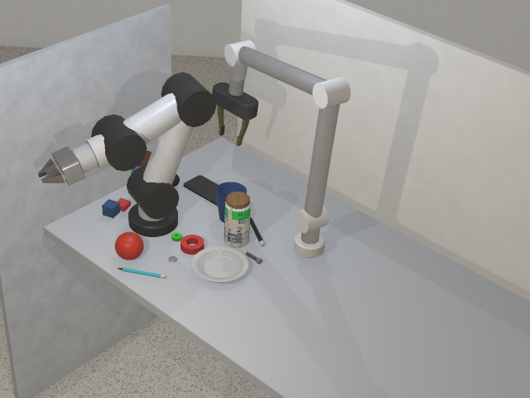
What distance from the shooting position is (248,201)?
7.923ft

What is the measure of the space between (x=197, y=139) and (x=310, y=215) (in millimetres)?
2235

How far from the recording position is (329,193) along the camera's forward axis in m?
2.829

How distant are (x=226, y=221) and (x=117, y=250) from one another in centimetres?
29.0

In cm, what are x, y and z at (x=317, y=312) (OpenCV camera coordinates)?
(12.8, 27.5, 228.7)

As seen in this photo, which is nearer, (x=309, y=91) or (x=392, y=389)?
(x=392, y=389)

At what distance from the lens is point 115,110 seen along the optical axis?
2.881m

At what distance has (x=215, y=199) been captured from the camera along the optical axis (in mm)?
2643

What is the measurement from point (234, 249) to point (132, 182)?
32.4 cm

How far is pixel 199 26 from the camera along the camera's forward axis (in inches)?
204.65

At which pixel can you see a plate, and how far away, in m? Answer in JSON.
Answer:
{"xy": [219, 264], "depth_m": 2.414}

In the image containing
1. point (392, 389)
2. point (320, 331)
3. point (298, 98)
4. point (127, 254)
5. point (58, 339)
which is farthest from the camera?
point (58, 339)

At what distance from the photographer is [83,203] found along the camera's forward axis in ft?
9.669

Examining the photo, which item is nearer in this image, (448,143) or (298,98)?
(448,143)

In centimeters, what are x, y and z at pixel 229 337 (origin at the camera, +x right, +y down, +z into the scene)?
(-8.2, 32.2, 220.1)

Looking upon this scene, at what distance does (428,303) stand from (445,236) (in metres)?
0.307

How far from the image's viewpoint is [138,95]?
293.0 cm

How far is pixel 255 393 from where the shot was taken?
321.9cm
